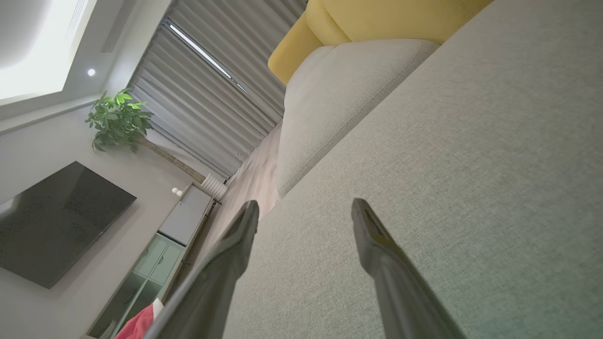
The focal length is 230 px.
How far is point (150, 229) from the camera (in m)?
2.59
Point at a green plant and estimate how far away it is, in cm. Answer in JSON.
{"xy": [118, 118], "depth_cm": 275.4}
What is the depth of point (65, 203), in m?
2.05
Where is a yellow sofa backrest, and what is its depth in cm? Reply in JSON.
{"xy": [390, 22], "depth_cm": 68.5}
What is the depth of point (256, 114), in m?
3.62
